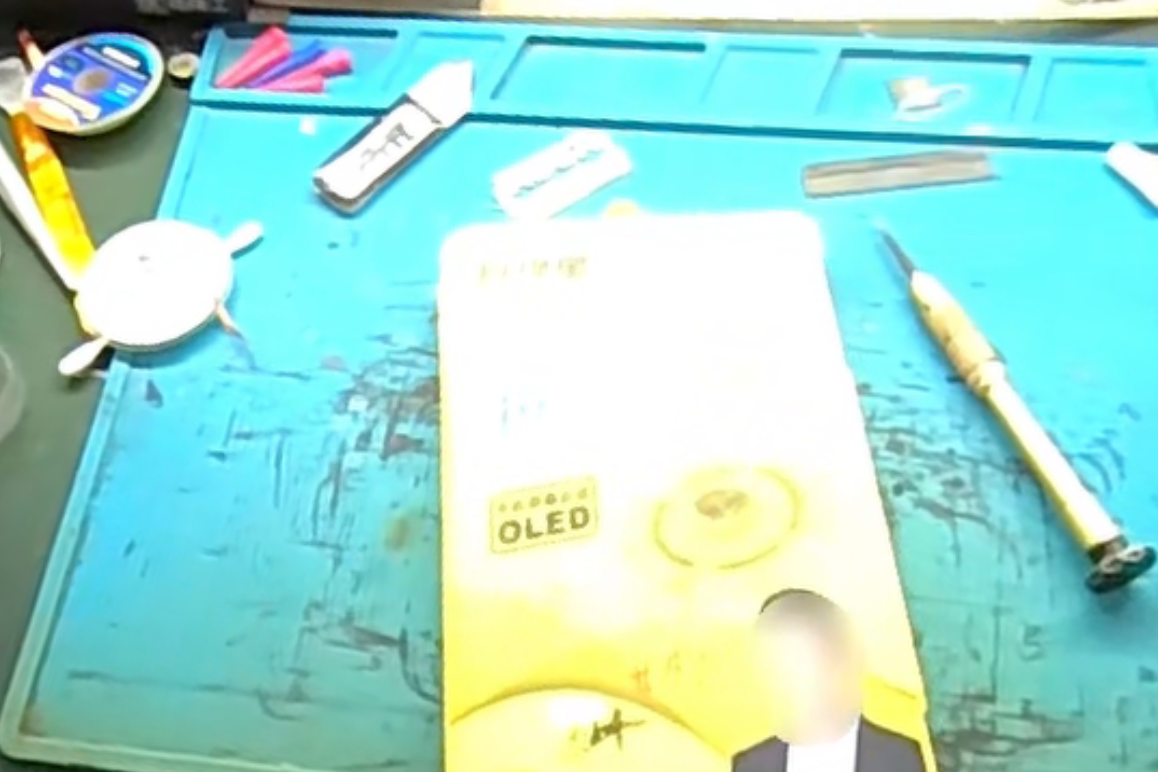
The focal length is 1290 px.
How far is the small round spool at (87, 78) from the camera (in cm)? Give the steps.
Edges: (26, 82), (164, 82)
Real size ≈ 4.6 cm
Size in the image = 164 − 26 = 138 px
Depth = focal length × real size ÷ size in the image = 1290 × 4.6 ÷ 138 = 43.0 cm
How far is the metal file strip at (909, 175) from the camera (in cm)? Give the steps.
Edges: (802, 183), (990, 162)
Real size ≈ 5.9 cm
Size in the image = √((990 − 802)² + (183 − 162)²) = 189 px
Depth = focal length × real size ÷ size in the image = 1290 × 5.9 ÷ 189 = 40.3 cm
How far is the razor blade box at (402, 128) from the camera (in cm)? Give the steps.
Edges: (321, 199), (473, 67)
Real size ≈ 6.4 cm
Size in the image = √((473 − 321)² + (199 − 67)²) = 201 px
Depth = focal length × real size ÷ size in the image = 1290 × 6.4 ÷ 201 = 41.1 cm
